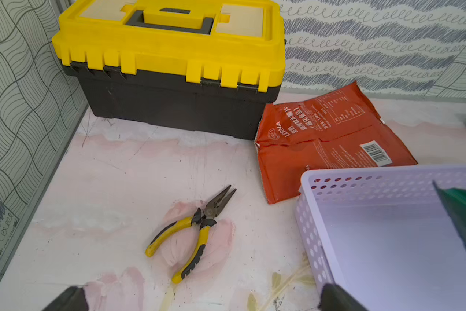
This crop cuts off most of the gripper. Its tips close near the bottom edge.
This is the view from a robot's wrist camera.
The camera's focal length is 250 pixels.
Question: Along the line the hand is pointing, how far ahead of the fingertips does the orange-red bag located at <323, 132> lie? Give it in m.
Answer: 0.375 m.

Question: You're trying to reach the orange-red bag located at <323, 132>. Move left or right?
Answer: Right.

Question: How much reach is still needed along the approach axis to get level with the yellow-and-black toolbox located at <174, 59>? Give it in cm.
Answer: 31.5 cm.

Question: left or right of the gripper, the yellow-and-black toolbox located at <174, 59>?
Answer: Left.

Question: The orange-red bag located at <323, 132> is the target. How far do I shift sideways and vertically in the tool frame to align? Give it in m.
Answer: Right: 0.228 m, down: 0.080 m.

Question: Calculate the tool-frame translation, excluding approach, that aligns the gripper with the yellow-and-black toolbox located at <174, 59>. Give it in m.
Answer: Left: 0.041 m, up: 0.048 m.

